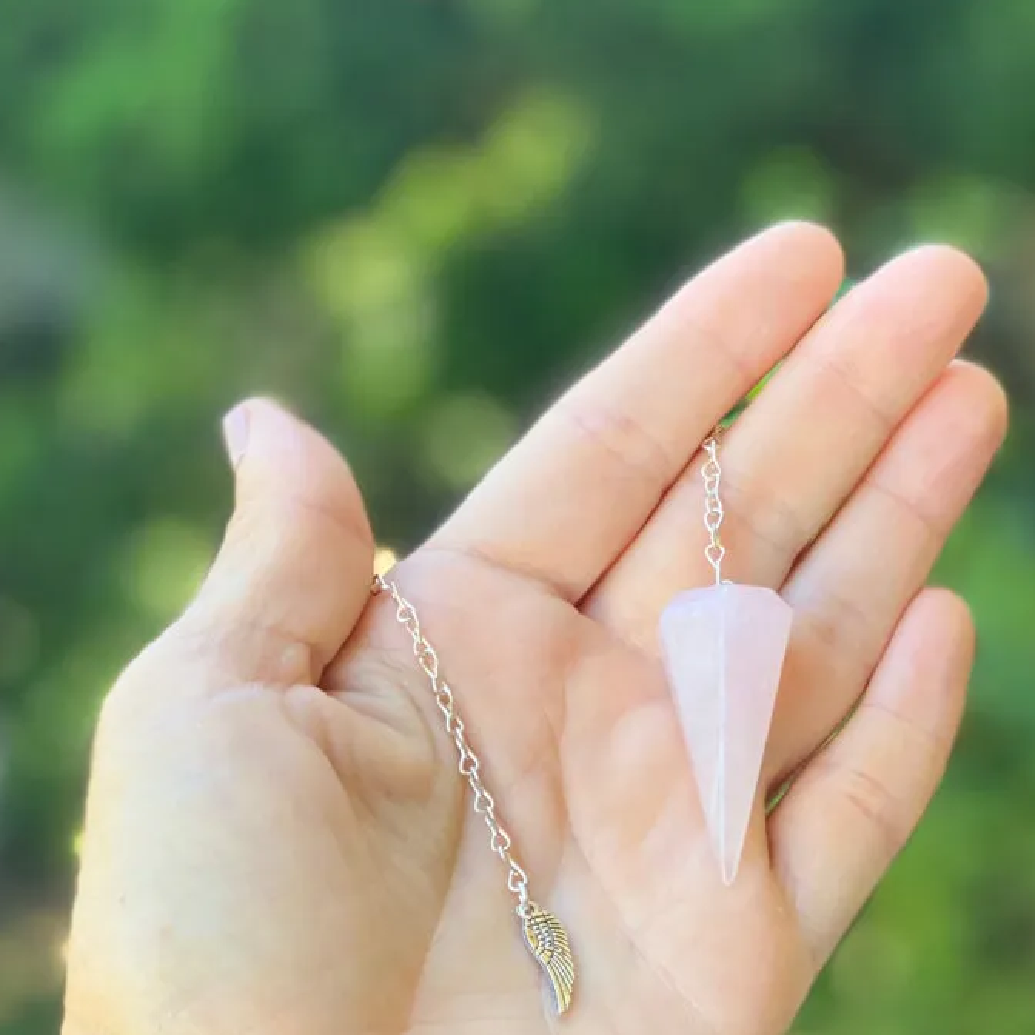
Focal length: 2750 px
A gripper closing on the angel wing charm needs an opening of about 0.5 cm.
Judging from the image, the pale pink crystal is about 4.2 cm long.
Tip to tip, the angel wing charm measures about 1.6 cm.
